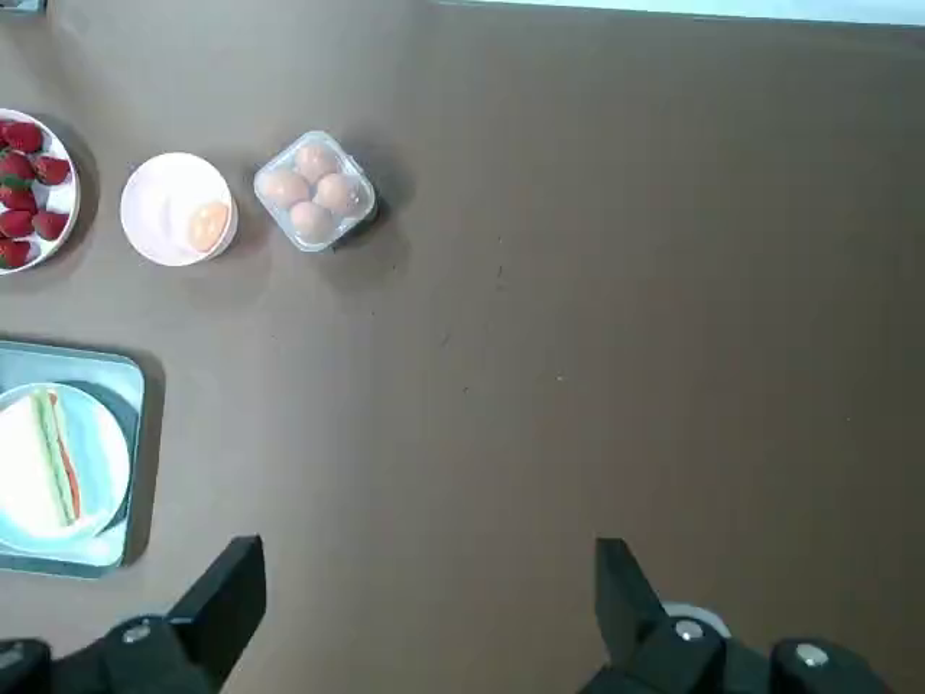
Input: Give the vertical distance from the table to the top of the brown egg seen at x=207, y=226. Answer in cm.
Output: 2.6 cm.
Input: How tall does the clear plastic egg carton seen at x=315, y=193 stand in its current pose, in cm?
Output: 5.6 cm.
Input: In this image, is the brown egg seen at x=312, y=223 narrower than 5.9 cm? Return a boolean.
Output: True
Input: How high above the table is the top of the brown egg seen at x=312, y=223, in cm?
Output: 5.1 cm.
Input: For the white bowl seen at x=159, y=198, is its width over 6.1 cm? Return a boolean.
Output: True
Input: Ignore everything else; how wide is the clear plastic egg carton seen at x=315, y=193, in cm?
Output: 10.2 cm.
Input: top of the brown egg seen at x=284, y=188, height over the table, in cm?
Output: 5.6 cm.
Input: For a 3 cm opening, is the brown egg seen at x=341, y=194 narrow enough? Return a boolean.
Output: False
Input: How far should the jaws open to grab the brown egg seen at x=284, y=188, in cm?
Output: 4.0 cm.
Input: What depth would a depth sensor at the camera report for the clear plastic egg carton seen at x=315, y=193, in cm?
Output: 57.9 cm.
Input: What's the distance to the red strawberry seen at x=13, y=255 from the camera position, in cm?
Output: 60.7 cm.
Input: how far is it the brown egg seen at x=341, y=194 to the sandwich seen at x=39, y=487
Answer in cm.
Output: 44.4 cm.
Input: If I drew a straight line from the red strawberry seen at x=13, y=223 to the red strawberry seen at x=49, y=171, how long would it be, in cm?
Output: 6.8 cm.
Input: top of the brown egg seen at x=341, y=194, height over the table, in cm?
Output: 5.1 cm.
